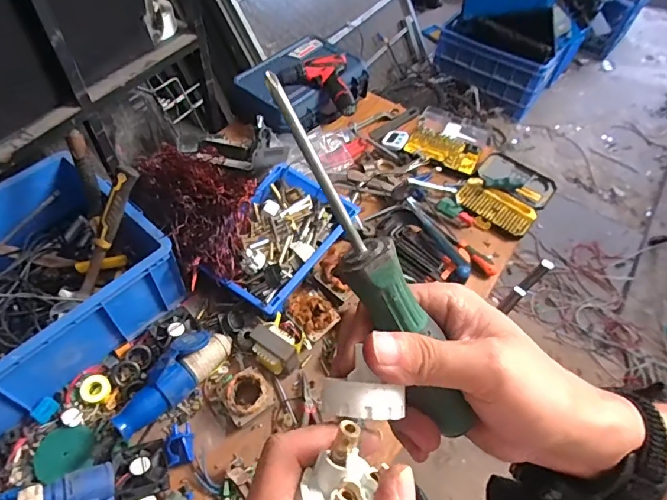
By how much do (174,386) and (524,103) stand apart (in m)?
2.522

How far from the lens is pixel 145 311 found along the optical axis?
32.75 inches

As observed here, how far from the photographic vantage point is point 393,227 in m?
1.037

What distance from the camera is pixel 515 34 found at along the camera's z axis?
2377mm

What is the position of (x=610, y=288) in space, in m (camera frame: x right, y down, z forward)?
(1.193, 0.167, 1.999)

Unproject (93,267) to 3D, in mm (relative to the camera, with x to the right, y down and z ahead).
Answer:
(-452, 33, 828)

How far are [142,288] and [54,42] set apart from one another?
52.3cm

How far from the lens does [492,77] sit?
101.68 inches

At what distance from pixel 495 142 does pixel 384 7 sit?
98.6cm

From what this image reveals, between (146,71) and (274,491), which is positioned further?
(146,71)

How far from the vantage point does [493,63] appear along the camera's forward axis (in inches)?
98.29

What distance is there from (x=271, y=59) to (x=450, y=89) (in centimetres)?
167.6

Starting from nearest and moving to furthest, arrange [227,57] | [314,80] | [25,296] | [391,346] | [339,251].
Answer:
[391,346]
[25,296]
[339,251]
[314,80]
[227,57]

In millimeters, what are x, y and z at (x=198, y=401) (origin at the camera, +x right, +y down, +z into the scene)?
(-245, 273, 802)

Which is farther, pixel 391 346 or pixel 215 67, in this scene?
pixel 215 67

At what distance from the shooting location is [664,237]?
218.9 centimetres

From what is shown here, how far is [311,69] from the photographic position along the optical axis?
1181mm

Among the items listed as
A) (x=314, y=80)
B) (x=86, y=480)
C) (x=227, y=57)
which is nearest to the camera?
(x=86, y=480)

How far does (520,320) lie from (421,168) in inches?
36.50

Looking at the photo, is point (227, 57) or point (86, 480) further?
point (227, 57)

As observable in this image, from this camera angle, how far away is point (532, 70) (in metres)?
2.454

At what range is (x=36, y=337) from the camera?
0.660 meters

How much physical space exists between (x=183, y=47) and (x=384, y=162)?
1.939 ft
